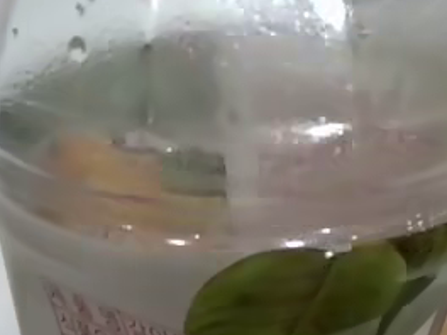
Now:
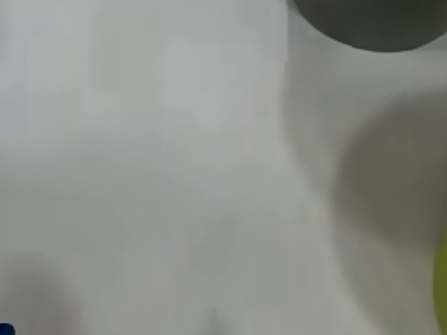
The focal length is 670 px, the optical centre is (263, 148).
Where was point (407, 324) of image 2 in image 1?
out of view
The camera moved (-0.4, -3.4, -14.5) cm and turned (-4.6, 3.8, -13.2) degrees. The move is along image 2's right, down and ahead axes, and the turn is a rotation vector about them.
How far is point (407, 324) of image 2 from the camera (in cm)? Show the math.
Match in image 1: out of view, so can't triangulate
Depth ~ 44.8 cm
